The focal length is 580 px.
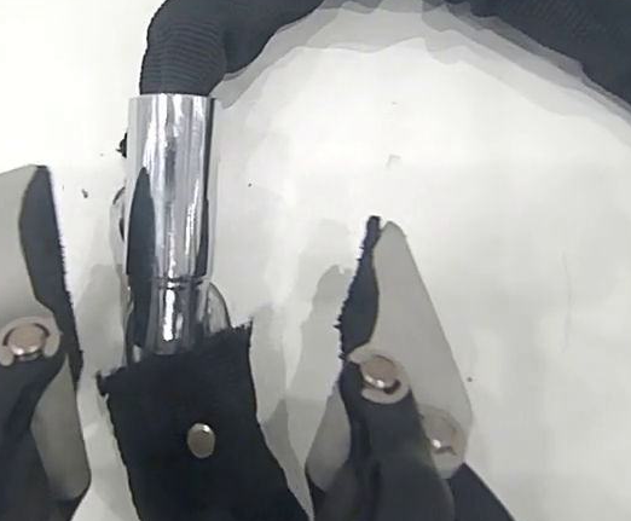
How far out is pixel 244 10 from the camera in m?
0.137

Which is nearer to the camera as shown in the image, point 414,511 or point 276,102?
point 414,511

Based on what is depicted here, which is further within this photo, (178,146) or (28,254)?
(178,146)

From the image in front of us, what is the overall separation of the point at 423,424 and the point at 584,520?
70 millimetres

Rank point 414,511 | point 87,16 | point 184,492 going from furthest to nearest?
point 87,16
point 184,492
point 414,511

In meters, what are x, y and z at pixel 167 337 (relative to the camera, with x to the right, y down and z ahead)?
(-0.027, 0.015, 0.106)

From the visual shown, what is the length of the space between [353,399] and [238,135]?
0.083 metres

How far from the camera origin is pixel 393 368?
0.094 metres

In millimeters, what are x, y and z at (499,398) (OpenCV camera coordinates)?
(40, 31, 144)

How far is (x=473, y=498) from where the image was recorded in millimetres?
89

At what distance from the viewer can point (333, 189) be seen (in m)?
0.149

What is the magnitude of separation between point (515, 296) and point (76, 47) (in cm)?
12.8

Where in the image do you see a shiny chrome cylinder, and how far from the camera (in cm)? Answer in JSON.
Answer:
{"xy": [171, 181], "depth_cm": 10.9}

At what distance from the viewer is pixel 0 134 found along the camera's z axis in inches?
5.37

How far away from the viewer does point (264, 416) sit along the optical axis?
135 mm

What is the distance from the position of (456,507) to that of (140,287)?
0.062 metres

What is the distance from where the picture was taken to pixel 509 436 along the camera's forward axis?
143 millimetres

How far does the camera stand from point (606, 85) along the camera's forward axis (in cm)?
16.1
